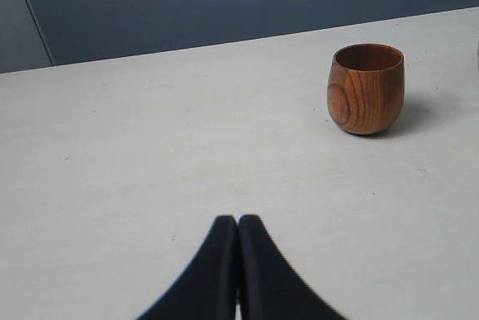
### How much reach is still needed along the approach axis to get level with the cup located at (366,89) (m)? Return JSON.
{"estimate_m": 0.303}

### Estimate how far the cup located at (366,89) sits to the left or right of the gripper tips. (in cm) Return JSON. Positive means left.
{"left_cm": -13.4}

